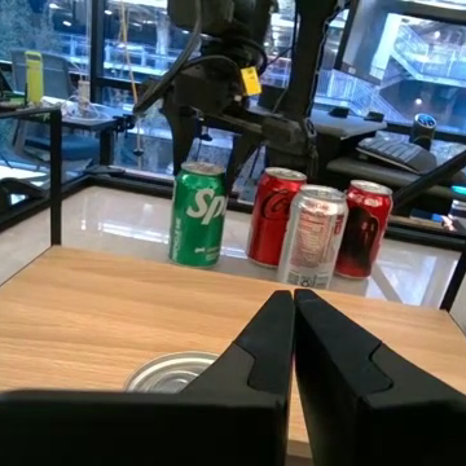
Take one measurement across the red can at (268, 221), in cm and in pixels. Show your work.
Real span ≈ 13.1 cm
Edges: (256, 261), (286, 168)
Apparent span = √((286 - 256)² + (261 - 168)²) = 98 px
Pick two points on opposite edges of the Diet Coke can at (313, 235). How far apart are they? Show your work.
Real span ≈ 6.2 cm
Edges: (286, 230), (339, 241)
Apparent span = √((339 - 286)² + (241 - 230)²) = 54 px
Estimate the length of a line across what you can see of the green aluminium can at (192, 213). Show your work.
Real span ≈ 6.3 cm
Edges: (172, 212), (225, 216)
Apparent span = √((225 - 172)² + (216 - 212)²) = 53 px
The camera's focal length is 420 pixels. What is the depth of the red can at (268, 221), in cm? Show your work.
Distance = focal length × real span / apparent span = 420 × 13.1 / 98 = 56.1 cm
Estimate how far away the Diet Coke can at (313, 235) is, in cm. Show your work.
Distance = focal length × real span / apparent span = 420 × 6.2 / 54 = 48.2 cm
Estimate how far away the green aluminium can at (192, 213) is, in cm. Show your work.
Distance = focal length × real span / apparent span = 420 × 6.3 / 53 = 49.9 cm
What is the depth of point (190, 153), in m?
0.500
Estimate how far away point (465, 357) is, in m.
0.343
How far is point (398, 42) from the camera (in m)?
2.967
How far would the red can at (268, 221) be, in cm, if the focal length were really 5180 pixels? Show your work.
Distance = focal length × real span / apparent span = 5180 × 13.1 / 98 = 692.4 cm
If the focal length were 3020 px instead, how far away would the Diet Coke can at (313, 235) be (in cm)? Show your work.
Distance = focal length × real span / apparent span = 3020 × 6.2 / 54 = 346.7 cm
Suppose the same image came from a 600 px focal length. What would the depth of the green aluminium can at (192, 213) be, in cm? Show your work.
Distance = focal length × real span / apparent span = 600 × 6.3 / 53 = 71.3 cm
